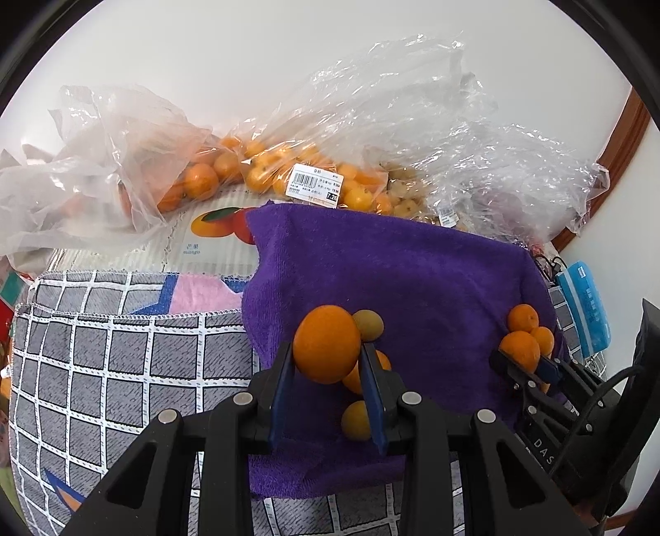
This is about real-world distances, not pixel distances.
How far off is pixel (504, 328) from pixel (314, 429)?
8.7 inches
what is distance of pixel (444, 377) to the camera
7.3 inches
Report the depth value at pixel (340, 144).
9.2 inches
